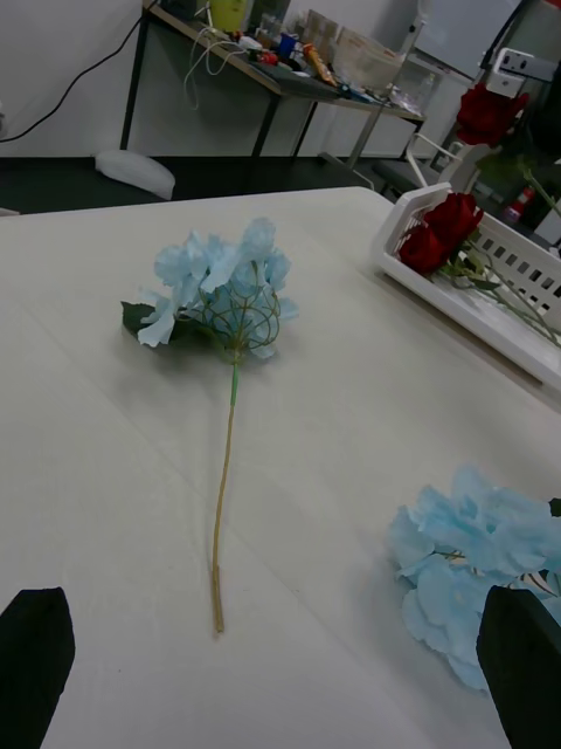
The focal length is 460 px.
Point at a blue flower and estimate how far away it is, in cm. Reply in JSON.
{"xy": [239, 297], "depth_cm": 38.8}
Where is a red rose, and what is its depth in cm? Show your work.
Pixel: (456, 217)
Opposite edges: (443, 203), (469, 234)
Size in the image = sqrt((469 - 443)^2 + (234 - 203)^2) = 40 px
Physical size: about 6.7 cm
Distance from the camera = focal length * physical size / size in the image = 460 * 6.7 / 40 = 77.0 cm
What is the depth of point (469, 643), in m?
0.271
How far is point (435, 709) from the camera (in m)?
0.279
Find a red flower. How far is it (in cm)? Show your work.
Pixel: (479, 115)
Opposite edges: (461, 110), (512, 122)
Size in the image = sqrt((512 - 461)^2 + (122 - 110)^2) = 52 px
Physical size: about 6.5 cm
Distance from the camera = focal length * physical size / size in the image = 460 * 6.5 / 52 = 57.5 cm
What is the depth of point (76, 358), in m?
0.369
